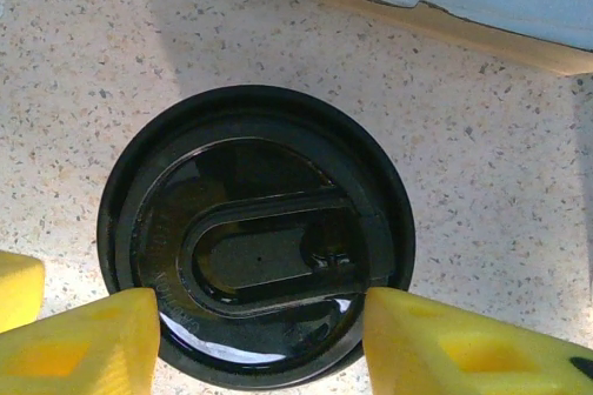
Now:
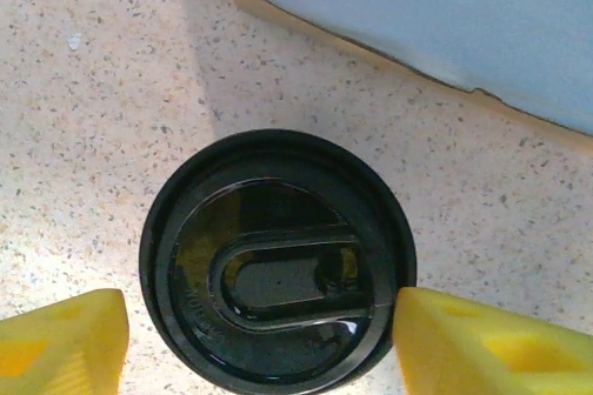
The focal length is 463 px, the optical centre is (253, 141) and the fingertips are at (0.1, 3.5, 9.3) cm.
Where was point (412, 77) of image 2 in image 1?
[356, 6]
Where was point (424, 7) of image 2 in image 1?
out of view
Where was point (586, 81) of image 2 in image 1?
out of view
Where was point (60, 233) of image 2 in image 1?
[4, 217]
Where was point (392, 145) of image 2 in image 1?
[346, 85]
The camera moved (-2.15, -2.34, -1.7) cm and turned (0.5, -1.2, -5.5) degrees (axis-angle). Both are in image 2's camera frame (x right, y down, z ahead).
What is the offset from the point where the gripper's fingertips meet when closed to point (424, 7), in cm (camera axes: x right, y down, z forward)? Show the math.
Match in image 1: out of view, so can't triangulate
Depth: about 21.1 cm
Right of the camera = (x - centre x) * depth / focal length = (424 - 253) * 21.1 / 463 = 7.8 cm
Down from the camera = (y - centre y) * depth / focal length = (7 - 141) * 21.1 / 463 = -6.1 cm
From the fingertips = (right, down, depth) - fingertips = (7.8, -6.1, 21.1) - (0.1, 3.5, 9.3) = (7.7, -9.6, 11.8) cm
If I closed now, would that point be between the fingertips? no
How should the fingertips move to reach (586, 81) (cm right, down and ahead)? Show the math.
Match in image 1: out of view, so can't triangulate
Depth: about 19.5 cm
Right of the camera: about 14.2 cm
Down from the camera: about -2.5 cm
From the fingertips = (right, down, depth) - fingertips = (14.2, -2.5, 19.5) - (0.1, 3.5, 9.3) = (14.1, -6.0, 10.2) cm
If I closed now, would that point be between the fingertips? no
